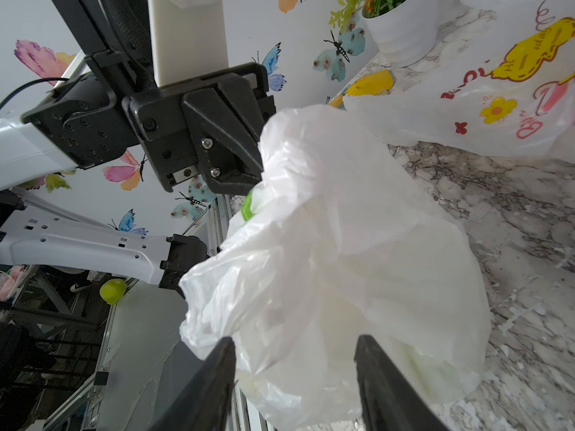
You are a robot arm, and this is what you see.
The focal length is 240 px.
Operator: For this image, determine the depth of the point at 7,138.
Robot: 7.7 in
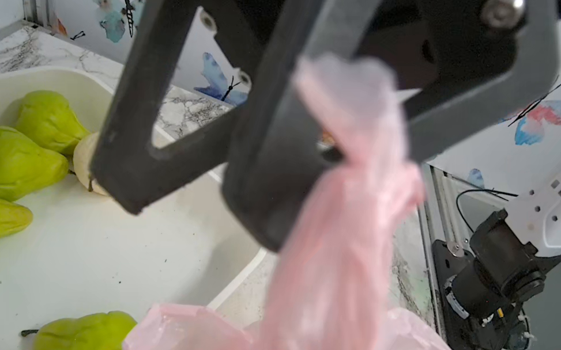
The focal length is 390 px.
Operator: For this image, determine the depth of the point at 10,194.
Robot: 15.5 in
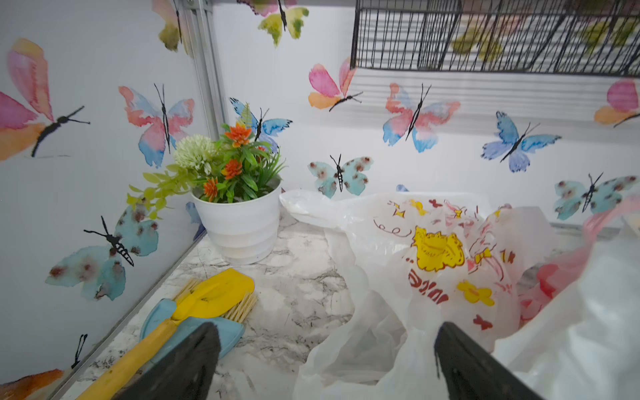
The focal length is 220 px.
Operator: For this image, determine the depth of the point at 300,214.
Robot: 16.3 in
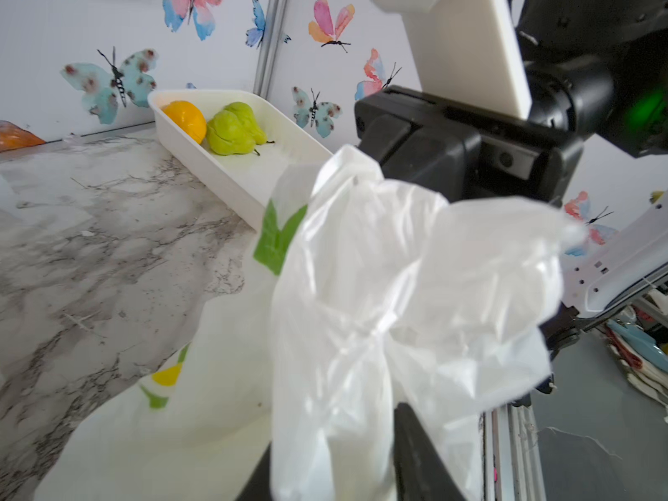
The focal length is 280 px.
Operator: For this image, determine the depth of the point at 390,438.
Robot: 2.7 in
